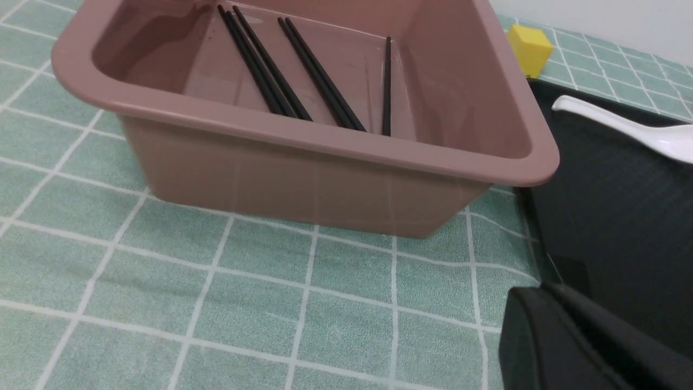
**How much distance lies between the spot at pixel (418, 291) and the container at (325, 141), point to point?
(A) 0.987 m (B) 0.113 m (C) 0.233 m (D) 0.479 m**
(B) 0.113 m

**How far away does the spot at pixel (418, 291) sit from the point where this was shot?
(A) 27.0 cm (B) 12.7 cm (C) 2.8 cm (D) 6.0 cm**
(A) 27.0 cm

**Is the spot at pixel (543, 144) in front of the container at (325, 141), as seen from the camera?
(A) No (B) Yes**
(A) No

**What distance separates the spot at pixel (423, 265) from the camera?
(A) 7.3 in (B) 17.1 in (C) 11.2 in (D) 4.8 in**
(C) 11.2 in

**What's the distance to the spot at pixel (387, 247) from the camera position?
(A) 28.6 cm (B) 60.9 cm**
(A) 28.6 cm

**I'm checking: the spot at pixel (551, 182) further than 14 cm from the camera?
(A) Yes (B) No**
(A) Yes

